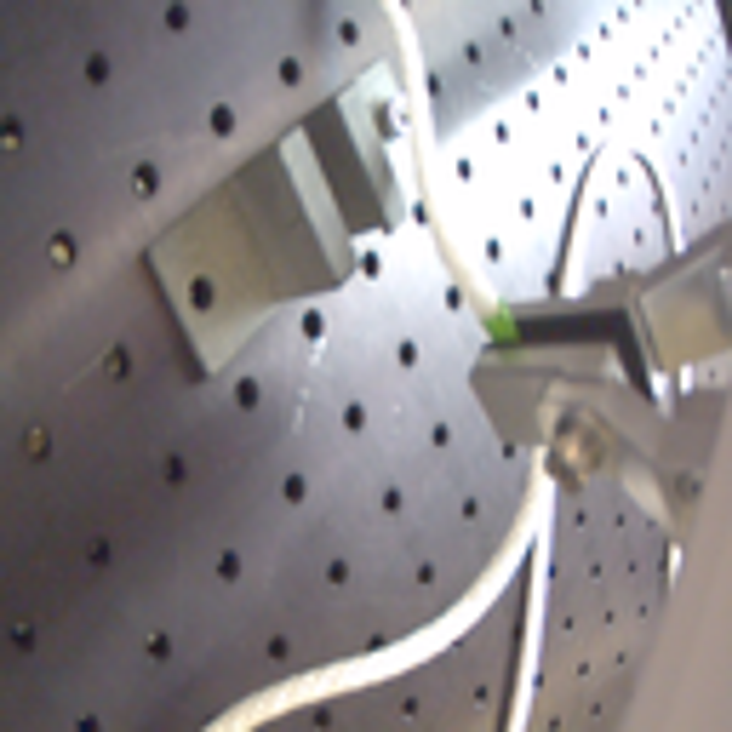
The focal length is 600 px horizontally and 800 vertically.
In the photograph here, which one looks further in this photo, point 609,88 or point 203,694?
point 609,88

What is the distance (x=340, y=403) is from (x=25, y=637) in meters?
0.097

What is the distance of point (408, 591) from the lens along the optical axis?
18.6 centimetres

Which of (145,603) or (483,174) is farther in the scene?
(483,174)

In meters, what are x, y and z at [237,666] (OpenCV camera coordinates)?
(-0.036, 0.060, 0.151)

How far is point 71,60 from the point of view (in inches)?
4.87

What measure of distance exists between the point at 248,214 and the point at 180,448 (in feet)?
0.155

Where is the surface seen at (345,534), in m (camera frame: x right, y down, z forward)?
(-0.007, 0.036, 0.171)

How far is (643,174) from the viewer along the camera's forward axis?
0.910ft

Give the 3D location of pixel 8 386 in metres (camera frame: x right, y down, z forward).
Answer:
(-0.081, 0.003, 0.118)

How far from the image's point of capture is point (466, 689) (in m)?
0.203

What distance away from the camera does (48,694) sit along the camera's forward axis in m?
0.121

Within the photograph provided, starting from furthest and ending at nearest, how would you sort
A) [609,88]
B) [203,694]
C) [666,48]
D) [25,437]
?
[666,48] → [609,88] → [203,694] → [25,437]

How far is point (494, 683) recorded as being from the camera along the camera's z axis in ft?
0.696

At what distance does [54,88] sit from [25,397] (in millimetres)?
54

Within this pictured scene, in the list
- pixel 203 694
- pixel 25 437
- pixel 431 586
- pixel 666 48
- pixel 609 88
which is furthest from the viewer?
pixel 666 48

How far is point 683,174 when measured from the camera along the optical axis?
30.5cm

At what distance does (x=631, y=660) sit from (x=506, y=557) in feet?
0.593

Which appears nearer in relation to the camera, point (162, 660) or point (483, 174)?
point (162, 660)

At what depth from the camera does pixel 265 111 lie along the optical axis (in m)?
0.155

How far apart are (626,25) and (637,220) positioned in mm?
77

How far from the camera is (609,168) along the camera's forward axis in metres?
0.253

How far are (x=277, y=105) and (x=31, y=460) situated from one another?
9.4cm
